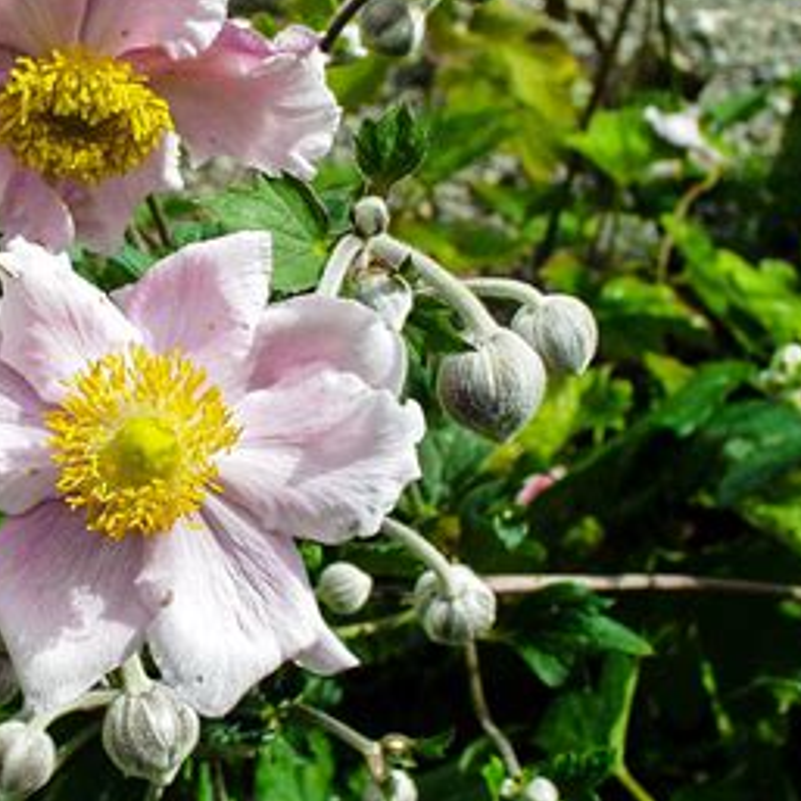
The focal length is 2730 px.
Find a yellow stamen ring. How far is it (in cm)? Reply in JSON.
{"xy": [138, 441], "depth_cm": 34.8}
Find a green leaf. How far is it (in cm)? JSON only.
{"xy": [568, 631], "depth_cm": 46.3}
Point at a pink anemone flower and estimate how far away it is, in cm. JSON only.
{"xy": [73, 48], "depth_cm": 37.1}
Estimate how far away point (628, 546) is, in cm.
62.0
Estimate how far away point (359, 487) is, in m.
0.349
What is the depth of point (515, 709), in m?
0.604
